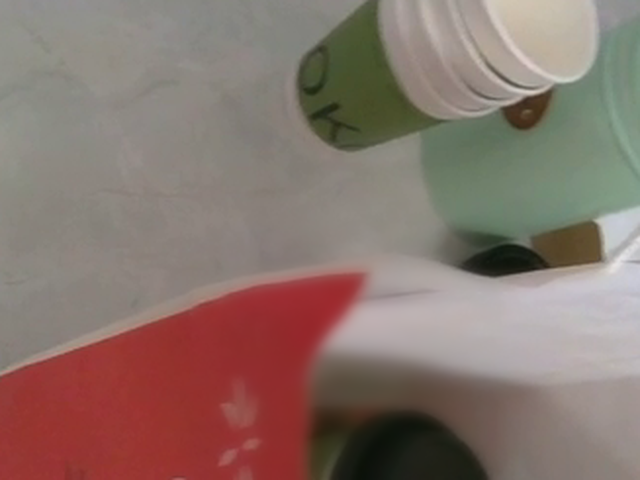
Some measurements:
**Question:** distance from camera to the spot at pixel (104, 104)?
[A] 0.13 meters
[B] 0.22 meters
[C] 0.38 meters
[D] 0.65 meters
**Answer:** [C]

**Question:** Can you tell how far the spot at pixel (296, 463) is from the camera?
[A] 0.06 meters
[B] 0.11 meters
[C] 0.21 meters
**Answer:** [B]

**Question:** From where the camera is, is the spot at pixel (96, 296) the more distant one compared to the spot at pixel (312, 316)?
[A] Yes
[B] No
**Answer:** [A]

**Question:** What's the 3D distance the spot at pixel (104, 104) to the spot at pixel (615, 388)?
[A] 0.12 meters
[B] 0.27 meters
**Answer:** [B]

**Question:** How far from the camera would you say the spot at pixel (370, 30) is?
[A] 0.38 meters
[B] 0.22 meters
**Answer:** [A]

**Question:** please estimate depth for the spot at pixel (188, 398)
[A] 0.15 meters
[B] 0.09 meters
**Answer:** [A]

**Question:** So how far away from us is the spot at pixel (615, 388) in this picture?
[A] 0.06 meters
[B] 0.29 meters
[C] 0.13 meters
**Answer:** [B]

